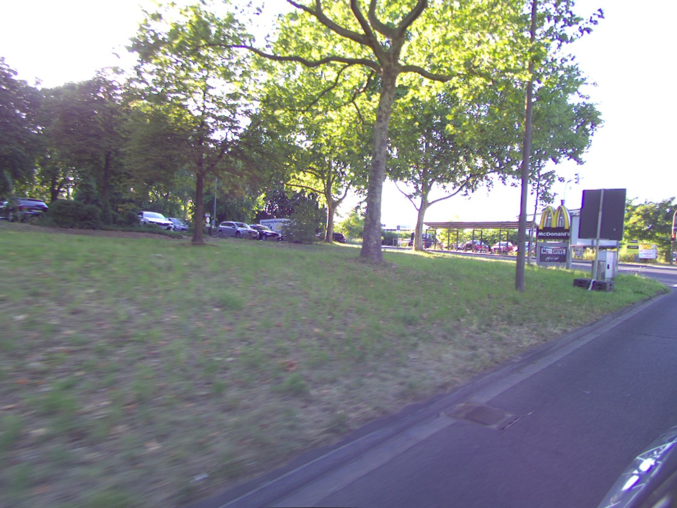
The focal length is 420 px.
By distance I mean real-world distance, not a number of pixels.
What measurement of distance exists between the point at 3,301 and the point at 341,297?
4798mm

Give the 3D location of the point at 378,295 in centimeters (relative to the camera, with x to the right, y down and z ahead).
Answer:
(74, 75, 808)

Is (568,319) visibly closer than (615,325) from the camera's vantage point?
Yes

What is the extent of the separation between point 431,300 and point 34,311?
21.7 feet

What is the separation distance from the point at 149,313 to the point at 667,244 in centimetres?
6147

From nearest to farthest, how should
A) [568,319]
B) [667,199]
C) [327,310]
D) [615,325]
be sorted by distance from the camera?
[327,310], [568,319], [615,325], [667,199]

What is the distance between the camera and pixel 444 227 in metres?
54.4

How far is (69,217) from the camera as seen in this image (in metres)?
22.4

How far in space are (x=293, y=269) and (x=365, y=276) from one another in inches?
73.4

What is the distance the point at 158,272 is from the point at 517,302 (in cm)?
773

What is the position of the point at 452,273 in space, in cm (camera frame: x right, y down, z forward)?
(341, 56, 1284)

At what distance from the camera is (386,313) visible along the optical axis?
7032mm

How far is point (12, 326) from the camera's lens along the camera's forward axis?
156 inches

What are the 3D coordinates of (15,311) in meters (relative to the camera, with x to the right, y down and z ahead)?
(-3.43, 0.58, 4.26)

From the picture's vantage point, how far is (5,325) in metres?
3.91

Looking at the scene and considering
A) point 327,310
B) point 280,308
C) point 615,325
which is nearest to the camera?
point 280,308

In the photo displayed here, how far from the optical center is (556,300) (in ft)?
33.7

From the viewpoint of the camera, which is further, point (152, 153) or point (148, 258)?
point (152, 153)

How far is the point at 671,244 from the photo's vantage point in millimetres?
50731

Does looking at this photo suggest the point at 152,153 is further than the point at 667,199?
No

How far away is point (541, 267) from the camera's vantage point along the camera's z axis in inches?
750

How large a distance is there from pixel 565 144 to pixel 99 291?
66.7 ft

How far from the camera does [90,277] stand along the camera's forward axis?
5.70 meters
